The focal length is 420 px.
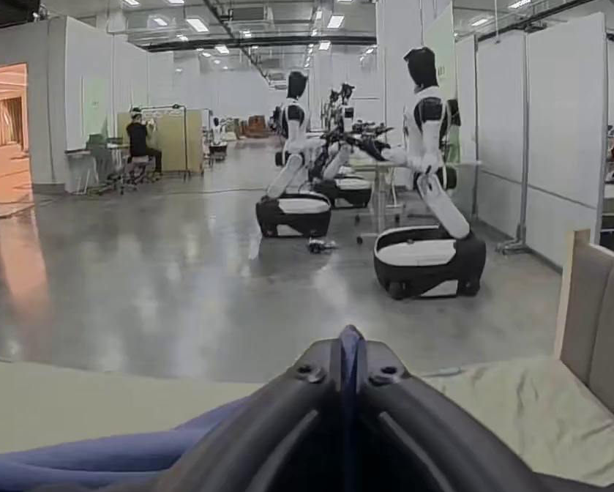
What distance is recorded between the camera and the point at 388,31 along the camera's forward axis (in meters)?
5.422

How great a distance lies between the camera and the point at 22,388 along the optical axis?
951mm

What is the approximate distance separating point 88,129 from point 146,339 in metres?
6.046

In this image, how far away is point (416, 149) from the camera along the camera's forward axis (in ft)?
7.670

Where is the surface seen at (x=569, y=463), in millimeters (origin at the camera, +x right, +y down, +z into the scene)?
(506, 464, 667)

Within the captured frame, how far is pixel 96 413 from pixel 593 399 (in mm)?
1196

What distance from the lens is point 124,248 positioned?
12.946ft

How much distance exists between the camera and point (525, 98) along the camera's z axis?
2857 millimetres

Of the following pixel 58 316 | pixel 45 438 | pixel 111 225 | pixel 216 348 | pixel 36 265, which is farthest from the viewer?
pixel 111 225

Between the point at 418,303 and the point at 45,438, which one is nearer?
the point at 45,438

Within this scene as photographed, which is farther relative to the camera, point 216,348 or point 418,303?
point 418,303

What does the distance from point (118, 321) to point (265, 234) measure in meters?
1.884

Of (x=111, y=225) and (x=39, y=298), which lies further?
(x=111, y=225)

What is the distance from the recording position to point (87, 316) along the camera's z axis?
2.521 m

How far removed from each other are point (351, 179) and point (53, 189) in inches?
206.33

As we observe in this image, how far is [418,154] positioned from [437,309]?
943mm

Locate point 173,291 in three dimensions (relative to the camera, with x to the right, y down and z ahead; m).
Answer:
(-0.969, 0.346, 2.966)

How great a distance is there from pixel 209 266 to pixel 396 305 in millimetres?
1620

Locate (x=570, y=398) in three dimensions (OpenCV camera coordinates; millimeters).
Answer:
(624, 401, 851)

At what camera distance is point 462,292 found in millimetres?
2544

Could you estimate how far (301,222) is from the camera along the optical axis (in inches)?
152.54

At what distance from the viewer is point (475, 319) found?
2.276 m

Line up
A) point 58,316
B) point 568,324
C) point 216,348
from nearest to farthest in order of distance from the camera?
point 568,324 < point 216,348 < point 58,316
